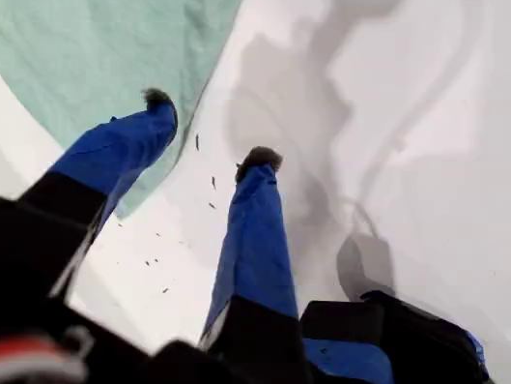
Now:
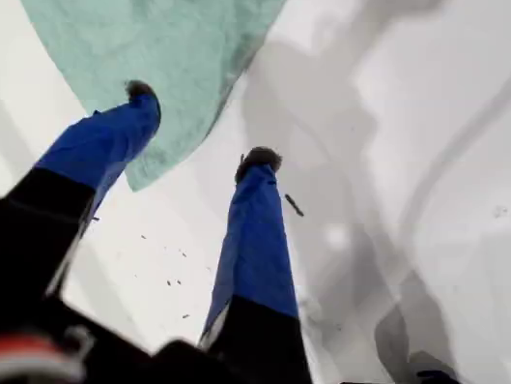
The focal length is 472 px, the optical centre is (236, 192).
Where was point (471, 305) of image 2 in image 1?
[398, 228]
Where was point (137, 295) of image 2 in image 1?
[121, 280]
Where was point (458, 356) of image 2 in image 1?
[396, 276]
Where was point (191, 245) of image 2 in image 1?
[163, 224]
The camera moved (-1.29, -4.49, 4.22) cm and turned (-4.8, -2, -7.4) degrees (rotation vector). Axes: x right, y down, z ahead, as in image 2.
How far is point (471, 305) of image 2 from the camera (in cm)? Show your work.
In image 1: (398, 228)
Lens distortion: small
With the camera's turn undone = (398, 228) rotated by (4.8, 2, 7.4) degrees = (412, 210)
Shift in y = 210 - 305 = -95 px
Pixels from centre = 210 - 192 = 18 px
Depth = (focal length * move down - pixels from centre * move ahead) / shift = (472 * (-4.49) - 18 * 4.22) / (-95) = (-2119.28 - 75.96) / (-95) = -2195.24 / (-95) = 23.1 cm
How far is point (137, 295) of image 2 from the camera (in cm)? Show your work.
In image 1: (121, 280)
Lens distortion: small
With the camera's turn undone = (121, 280) rotated by (4.8, 2, 7.4) degrees = (132, 225)
Shift in y = 225 - 295 = -70 px
Pixels from centre = 225 - 192 = 33 px
Depth = (focal length * move down - pixels from centre * move ahead) / shift = (472 * (-4.49) - 33 * 4.22) / (-70) = (-2119.28 - 139.26) / (-70) = -2258.54 / (-70) = 32.3 cm
